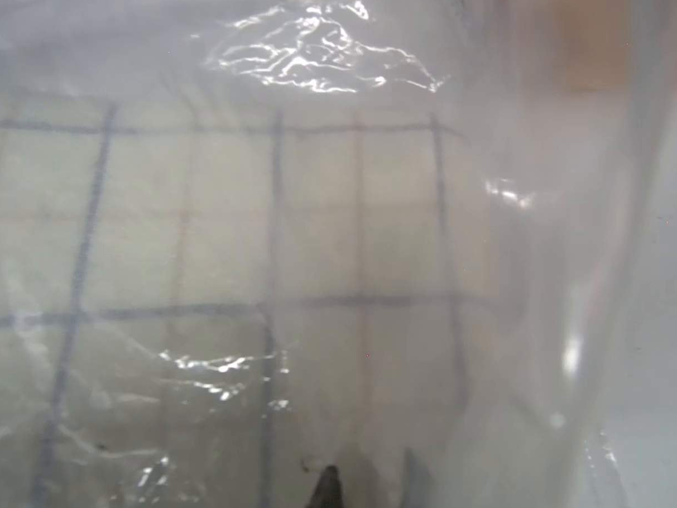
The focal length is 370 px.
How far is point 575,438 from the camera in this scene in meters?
0.141

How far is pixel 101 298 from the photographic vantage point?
0.436 ft

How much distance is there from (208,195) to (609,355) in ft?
0.571

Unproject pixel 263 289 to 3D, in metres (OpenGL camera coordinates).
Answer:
(-0.025, -0.012, -0.133)

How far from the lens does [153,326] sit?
0.425 ft

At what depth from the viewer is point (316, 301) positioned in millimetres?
132

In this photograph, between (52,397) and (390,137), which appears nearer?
(52,397)

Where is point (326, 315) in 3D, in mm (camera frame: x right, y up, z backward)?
(-4, -20, -131)

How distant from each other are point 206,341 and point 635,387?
0.559 ft

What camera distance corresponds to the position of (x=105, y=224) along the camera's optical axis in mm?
141

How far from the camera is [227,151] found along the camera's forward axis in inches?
6.02

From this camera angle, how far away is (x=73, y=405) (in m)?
0.121

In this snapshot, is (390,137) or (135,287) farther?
(390,137)

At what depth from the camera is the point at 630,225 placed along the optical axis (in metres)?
0.178

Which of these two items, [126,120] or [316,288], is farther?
[126,120]

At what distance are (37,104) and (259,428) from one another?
133 millimetres

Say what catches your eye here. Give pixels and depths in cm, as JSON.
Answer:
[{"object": "cream checked cloth", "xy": [186, 218], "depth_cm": 14.3}]

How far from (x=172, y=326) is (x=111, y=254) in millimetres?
33
